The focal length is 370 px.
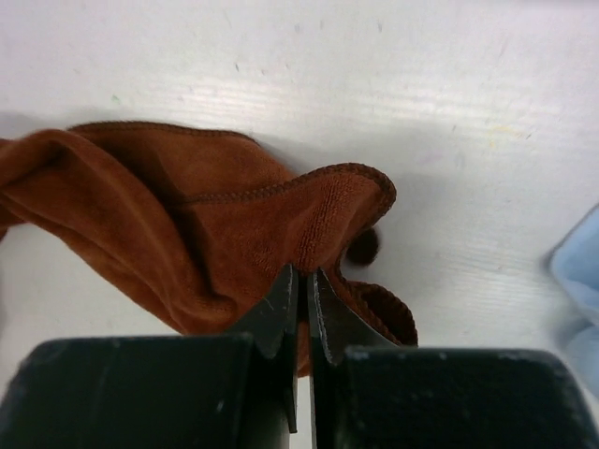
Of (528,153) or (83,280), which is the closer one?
(528,153)

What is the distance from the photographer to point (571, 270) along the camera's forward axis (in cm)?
18.5

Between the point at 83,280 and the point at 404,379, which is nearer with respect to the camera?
the point at 404,379

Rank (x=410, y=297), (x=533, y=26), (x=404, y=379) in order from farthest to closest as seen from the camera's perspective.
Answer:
(x=410, y=297) → (x=533, y=26) → (x=404, y=379)

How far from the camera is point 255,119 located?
21.3 cm

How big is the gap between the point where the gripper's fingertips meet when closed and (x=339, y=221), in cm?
3.1

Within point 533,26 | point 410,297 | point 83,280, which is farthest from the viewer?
point 83,280

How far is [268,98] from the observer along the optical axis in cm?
20.8

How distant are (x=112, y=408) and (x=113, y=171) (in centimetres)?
21.3

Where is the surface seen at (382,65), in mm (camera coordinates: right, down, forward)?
(39, -85, 190)

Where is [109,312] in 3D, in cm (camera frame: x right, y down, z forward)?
(-14.8, 6.2, 27.3)

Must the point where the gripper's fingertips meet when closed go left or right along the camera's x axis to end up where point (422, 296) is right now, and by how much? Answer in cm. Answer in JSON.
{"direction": "right", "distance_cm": 6.8}

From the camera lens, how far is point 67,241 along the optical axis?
0.775 ft

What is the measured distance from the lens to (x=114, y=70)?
227 mm

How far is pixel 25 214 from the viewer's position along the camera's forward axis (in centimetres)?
23.8

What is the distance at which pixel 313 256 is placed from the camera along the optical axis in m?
0.153

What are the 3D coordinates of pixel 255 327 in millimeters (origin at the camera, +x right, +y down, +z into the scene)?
(-12, 22, 85)

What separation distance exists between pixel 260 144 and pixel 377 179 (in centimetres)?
7.5

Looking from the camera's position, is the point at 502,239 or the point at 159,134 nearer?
the point at 502,239

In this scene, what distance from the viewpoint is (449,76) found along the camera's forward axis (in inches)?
7.23

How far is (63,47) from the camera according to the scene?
232 millimetres

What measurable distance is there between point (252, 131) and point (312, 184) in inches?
2.15

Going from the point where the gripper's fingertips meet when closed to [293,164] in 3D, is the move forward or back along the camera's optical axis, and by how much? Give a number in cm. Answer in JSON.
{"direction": "forward", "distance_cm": 6.4}

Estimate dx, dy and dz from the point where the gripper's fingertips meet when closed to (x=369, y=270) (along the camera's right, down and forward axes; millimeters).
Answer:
(38, 6, 67)

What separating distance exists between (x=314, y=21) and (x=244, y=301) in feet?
0.520

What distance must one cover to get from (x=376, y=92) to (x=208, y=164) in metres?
0.104

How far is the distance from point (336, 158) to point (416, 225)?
0.058 meters
